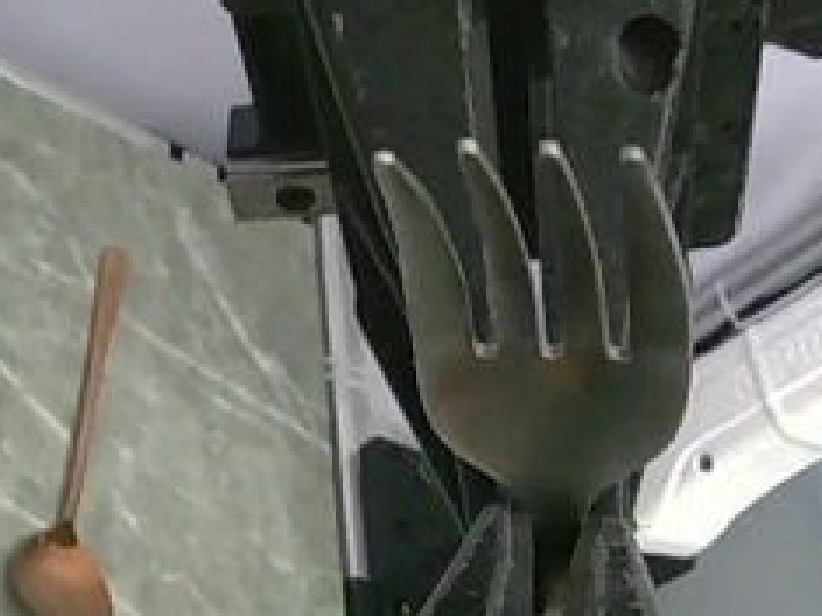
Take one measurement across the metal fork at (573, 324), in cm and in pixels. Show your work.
Actual span ~ 2.7 cm
Opposite edges: (419, 356), (686, 301)
Span in the image = sqrt((686 - 419)**2 + (356 - 301)**2) = 273 px
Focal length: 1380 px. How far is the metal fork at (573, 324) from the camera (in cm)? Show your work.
Distance from the camera = focal length * actual span / span in the image = 1380 * 2.7 / 273 = 13.6 cm
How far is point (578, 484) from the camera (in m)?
0.135
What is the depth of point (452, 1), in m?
0.149
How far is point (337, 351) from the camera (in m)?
0.716
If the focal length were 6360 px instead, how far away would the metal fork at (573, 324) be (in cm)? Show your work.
Distance from the camera = focal length * actual span / span in the image = 6360 * 2.7 / 273 = 62.9 cm
